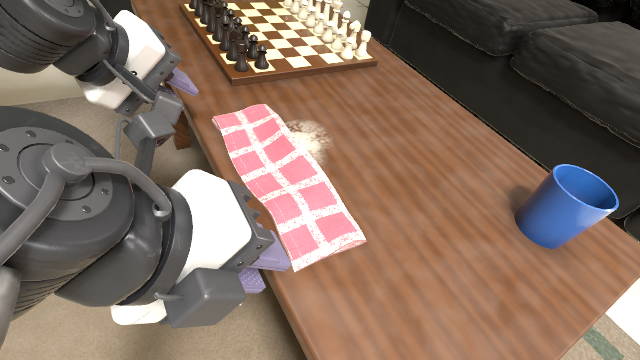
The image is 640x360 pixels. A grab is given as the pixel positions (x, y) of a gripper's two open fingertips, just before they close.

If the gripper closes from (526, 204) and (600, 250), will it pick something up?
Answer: No

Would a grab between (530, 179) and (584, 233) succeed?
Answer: Yes

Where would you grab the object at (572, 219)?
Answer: [[537, 179], [602, 225]]

